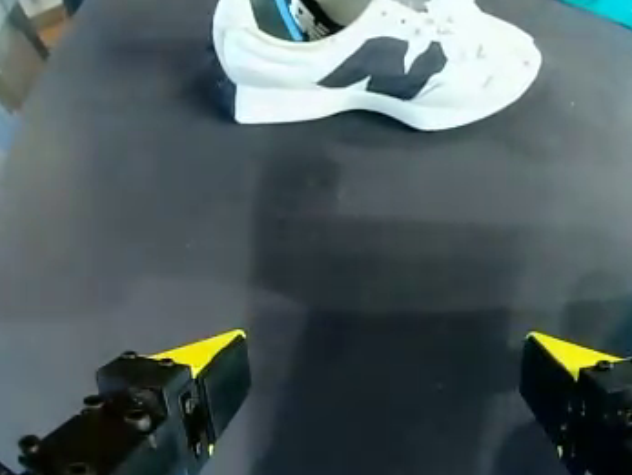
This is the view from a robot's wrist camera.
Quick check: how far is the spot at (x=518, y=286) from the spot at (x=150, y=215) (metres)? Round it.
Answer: 0.30 m.
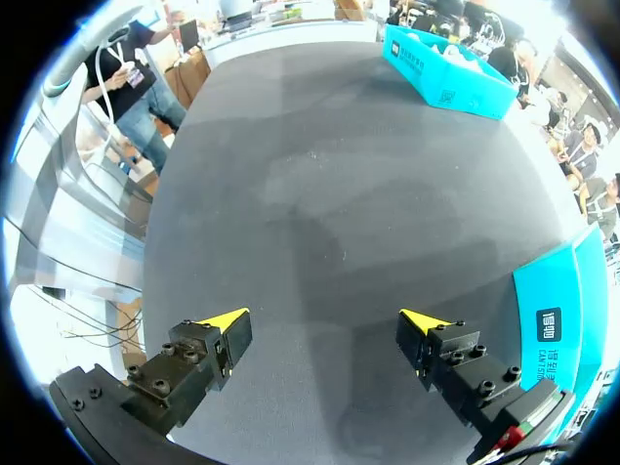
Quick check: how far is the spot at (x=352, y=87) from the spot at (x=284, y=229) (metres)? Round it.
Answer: 0.40 m.
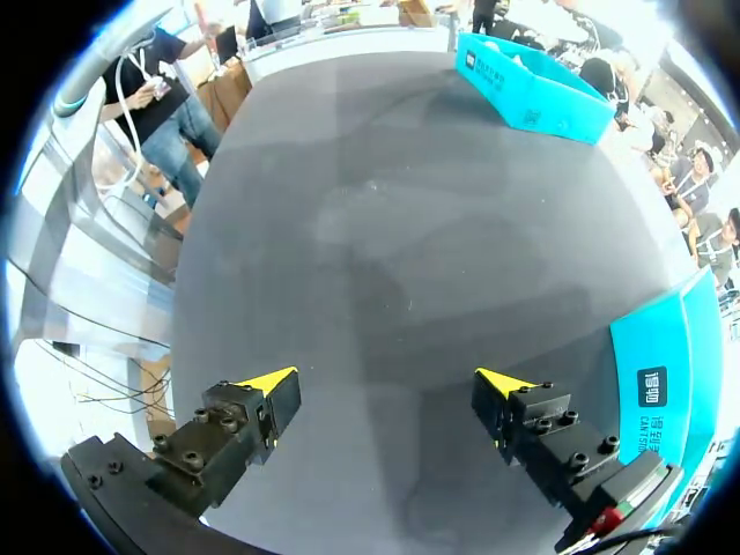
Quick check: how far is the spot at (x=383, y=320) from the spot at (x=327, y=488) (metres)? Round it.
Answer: 0.21 m.
